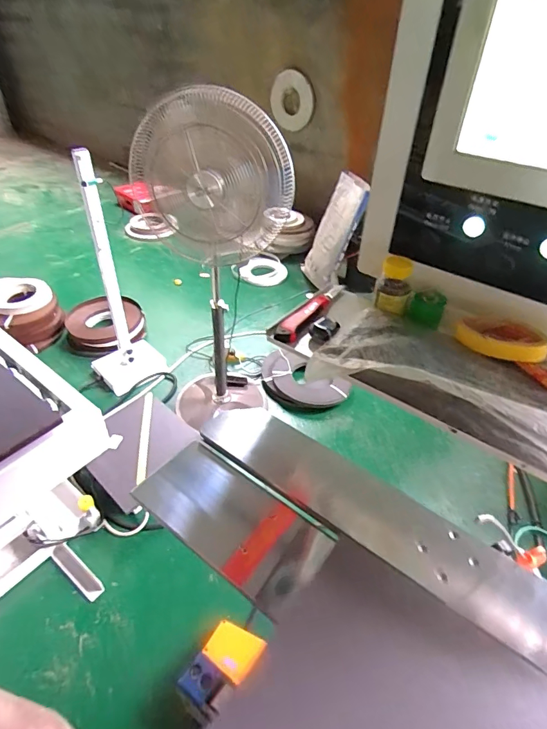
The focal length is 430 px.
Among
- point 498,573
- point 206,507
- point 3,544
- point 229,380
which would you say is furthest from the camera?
point 229,380

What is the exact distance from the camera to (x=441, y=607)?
0.536 metres

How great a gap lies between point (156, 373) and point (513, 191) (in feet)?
5.756

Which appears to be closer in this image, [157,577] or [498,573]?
[498,573]

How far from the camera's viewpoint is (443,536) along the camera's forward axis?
1.941 feet

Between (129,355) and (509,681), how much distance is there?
6.260ft

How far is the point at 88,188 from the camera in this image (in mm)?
1533

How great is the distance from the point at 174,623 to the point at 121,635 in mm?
158

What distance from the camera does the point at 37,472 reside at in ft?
3.019

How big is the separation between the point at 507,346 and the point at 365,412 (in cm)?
131.1

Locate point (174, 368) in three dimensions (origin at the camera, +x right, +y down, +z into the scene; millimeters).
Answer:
(-492, 18, 2126)

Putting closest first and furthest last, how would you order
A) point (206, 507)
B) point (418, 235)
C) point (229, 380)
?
1. point (206, 507)
2. point (418, 235)
3. point (229, 380)

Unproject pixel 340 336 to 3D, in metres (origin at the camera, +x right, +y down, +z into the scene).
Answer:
(0.107, -0.045, 0.687)

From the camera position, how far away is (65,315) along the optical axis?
7.050ft

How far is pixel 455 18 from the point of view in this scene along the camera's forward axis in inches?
22.27

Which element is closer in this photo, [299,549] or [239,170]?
[299,549]

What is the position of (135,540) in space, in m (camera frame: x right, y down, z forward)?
(-0.482, 0.614, 1.499)

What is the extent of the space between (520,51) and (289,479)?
27.21 inches

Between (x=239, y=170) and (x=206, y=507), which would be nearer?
(x=206, y=507)

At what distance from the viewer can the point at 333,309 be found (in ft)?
2.582

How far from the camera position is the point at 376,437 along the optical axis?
188.8 centimetres

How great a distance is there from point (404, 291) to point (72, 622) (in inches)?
54.66

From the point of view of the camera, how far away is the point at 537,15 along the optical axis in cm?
53.0
